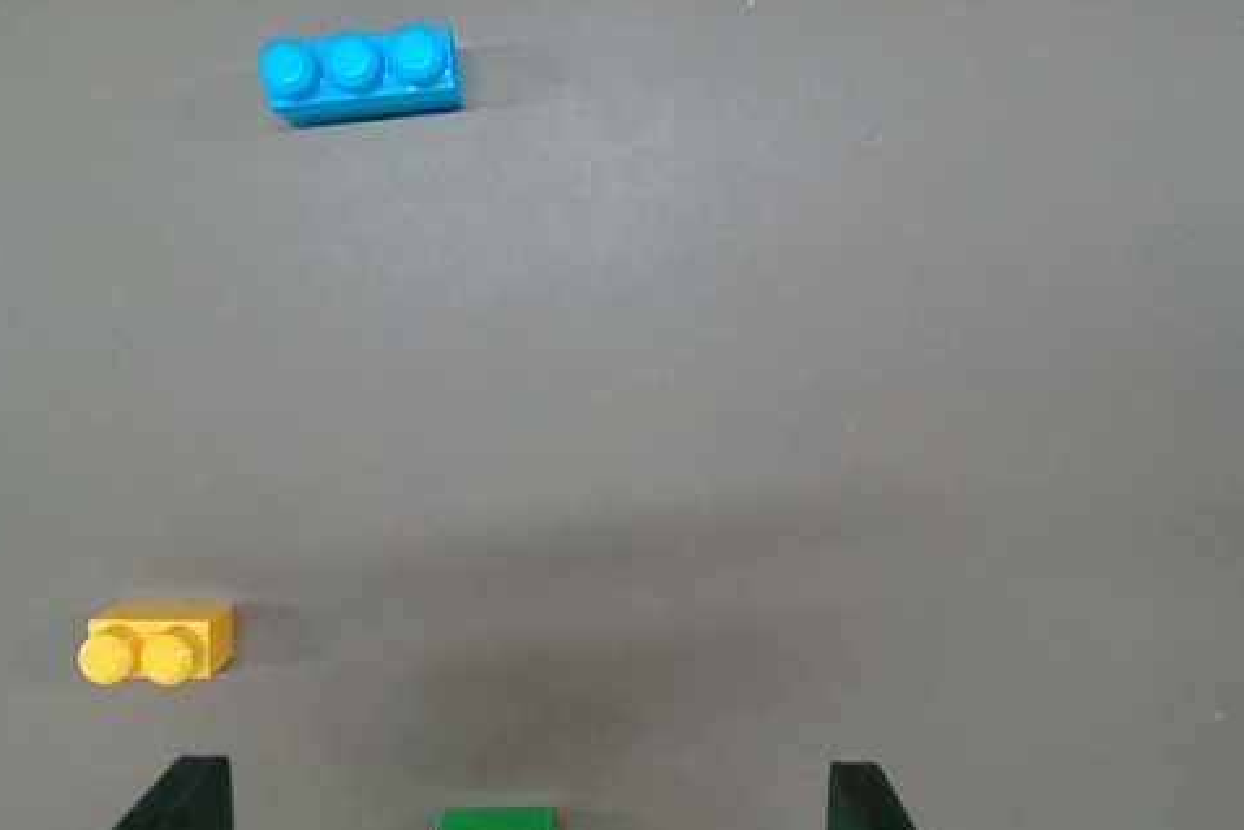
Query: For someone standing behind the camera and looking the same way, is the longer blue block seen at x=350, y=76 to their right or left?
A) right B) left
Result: B
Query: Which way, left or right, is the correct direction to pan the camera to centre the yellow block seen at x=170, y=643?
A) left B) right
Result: A
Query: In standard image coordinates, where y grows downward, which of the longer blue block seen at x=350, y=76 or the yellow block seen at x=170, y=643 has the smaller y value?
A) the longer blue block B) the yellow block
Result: A
